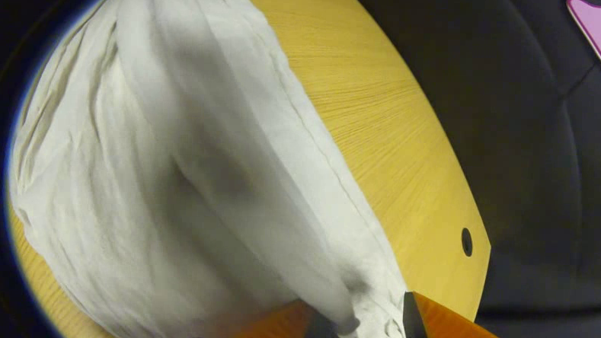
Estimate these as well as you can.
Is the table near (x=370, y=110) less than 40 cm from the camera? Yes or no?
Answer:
Yes.
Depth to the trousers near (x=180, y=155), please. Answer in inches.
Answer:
5.0 in.
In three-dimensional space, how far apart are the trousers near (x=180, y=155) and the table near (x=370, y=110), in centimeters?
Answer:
21.8 cm.
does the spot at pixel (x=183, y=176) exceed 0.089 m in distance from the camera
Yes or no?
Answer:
Yes.
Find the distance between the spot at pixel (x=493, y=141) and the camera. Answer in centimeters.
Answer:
33.4 cm.
